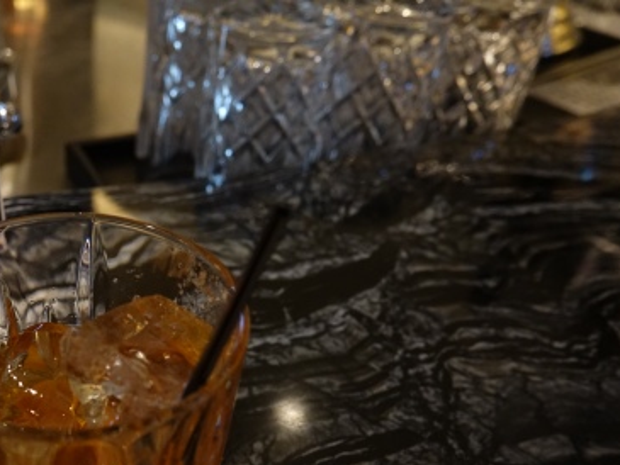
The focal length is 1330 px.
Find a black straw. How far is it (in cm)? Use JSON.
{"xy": [238, 299], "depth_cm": 31.0}
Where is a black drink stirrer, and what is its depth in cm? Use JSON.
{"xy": [196, 380], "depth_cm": 30.9}
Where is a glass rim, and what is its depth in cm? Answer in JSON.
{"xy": [46, 431], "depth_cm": 29.9}
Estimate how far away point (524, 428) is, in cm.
42.8
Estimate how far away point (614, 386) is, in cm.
45.0
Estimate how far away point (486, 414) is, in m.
0.432
